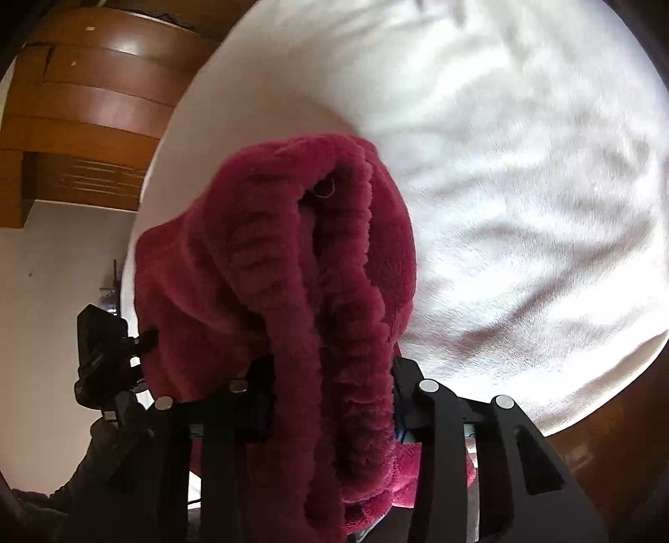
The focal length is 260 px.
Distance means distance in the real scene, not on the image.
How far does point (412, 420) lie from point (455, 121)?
0.217 m

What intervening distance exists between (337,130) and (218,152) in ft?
0.709

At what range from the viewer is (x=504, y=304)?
0.155 metres

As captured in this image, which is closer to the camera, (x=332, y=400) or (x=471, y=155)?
(x=332, y=400)

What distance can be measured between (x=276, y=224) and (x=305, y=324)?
32 millimetres

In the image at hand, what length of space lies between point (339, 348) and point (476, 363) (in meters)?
0.142

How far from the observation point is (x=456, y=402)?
0.218 ft

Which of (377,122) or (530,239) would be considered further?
(377,122)

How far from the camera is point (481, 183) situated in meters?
0.162

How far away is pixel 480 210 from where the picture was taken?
0.164 m

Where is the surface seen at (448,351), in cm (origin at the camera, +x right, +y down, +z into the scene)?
(8.8, 6.2, 17.9)

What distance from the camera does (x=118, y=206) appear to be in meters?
2.617

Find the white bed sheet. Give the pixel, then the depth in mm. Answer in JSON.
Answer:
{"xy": [523, 188], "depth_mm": 144}

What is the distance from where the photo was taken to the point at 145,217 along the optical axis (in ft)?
1.715

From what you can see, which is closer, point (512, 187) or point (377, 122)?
point (512, 187)

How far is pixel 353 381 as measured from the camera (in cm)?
7.9

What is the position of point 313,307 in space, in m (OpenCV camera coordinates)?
(-0.007, 0.012, 0.087)

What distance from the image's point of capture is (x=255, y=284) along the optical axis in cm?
7.9
